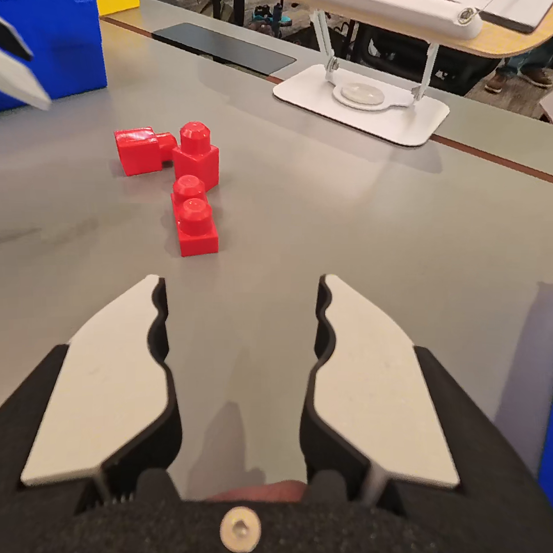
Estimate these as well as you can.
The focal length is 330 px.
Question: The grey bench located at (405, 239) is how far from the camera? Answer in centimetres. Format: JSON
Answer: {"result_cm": 32.8}

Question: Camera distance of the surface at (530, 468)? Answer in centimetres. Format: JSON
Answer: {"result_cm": 20.4}

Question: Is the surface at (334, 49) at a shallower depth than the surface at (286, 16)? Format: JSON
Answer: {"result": true}

